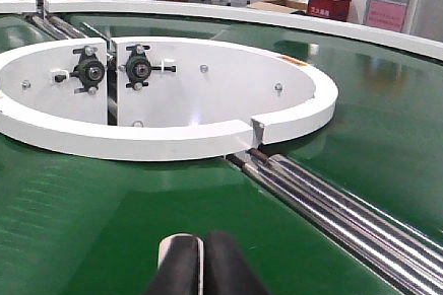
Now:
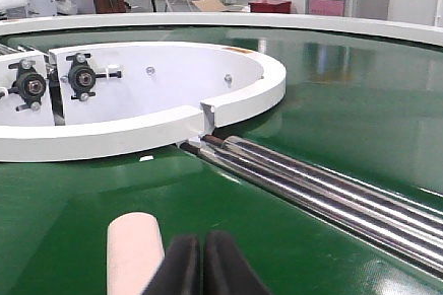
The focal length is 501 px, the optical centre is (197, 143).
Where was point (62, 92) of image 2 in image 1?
[118, 79]
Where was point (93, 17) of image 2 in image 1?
[154, 4]
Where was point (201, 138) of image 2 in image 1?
[247, 151]
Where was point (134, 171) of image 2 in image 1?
[182, 179]
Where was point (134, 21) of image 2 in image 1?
[193, 12]
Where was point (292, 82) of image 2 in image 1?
[340, 102]
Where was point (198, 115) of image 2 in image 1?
[247, 131]
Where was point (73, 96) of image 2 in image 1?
[128, 84]
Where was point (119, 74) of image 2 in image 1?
[173, 68]
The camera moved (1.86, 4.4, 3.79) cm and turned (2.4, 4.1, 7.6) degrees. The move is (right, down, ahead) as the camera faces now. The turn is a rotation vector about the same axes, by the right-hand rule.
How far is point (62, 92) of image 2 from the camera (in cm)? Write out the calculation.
In image 1: (118, 79)
Lens distortion: small
Without the rotation = (118, 79) rotated by (-2.4, -4.1, -7.6) degrees = (75, 113)
Shift in y = 113 − 92 = 21 px
Pixels from centre = 113 − 143 = -30 px
Depth = (focal length × move down − pixels from centre × move ahead) ÷ shift = (501 × 4.4 − (-30) × 3.79) ÷ 21 = (2204.4 − (-113.7)) ÷ 21 = 2318.1 ÷ 21 = 110.4 cm
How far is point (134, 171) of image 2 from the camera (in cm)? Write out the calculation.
In image 1: (182, 179)
Lens distortion: small
Without the rotation = (182, 179) rotated by (-2.4, -4.1, -7.6) degrees = (152, 204)
Shift in y = 204 − 171 = 33 px
Pixels from centre = 204 − 143 = 61 px
Depth = (focal length × move down − pixels from centre × move ahead) ÷ shift = (501 × 4.4 − 61 × 3.79) ÷ 33 = (2204.4 − 231.19) ÷ 33 = 1973.21 ÷ 33 = 59.8 cm
